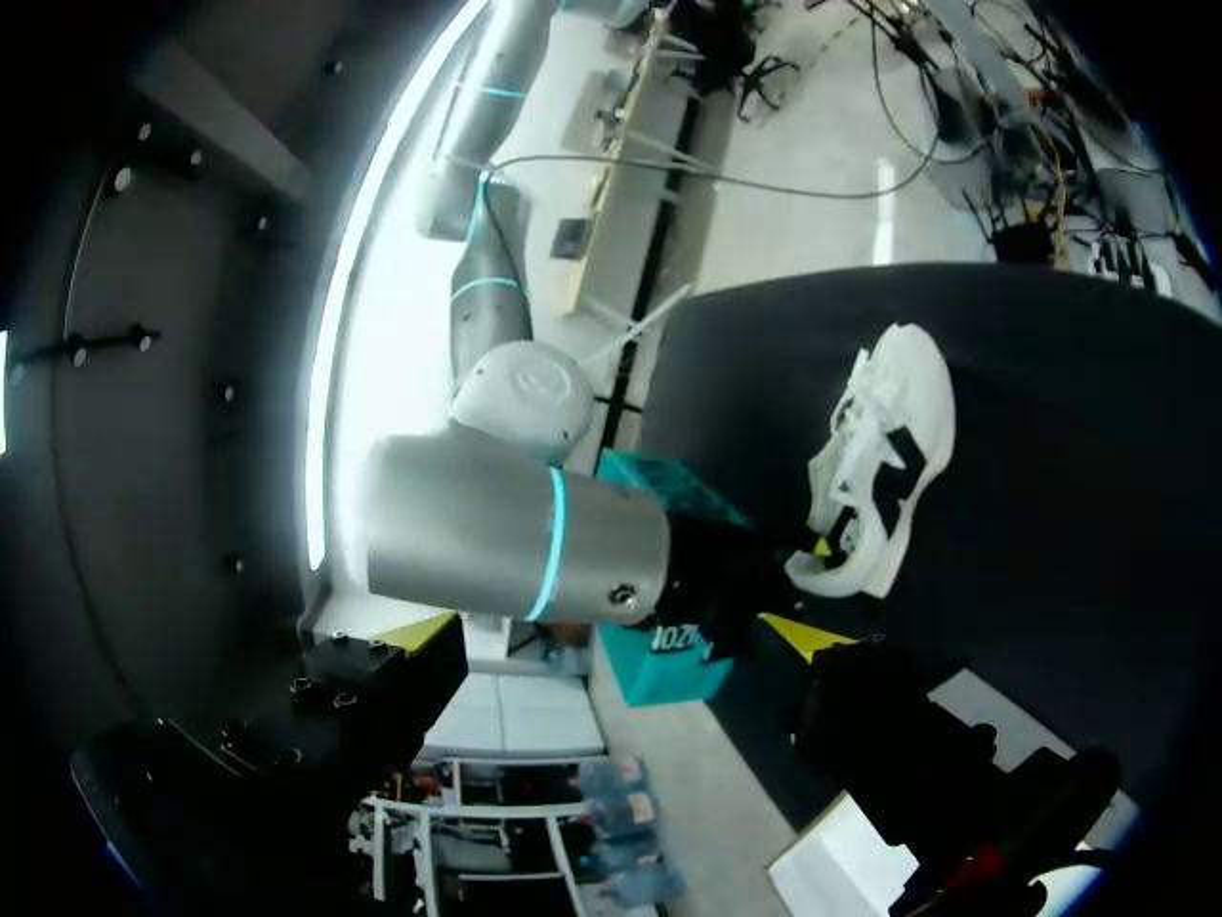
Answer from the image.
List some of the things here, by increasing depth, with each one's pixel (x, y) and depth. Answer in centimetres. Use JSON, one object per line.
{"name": "teal box", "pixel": [657, 665], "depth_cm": 50.2}
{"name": "clear plastic bottle", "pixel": [611, 776], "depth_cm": 195.4}

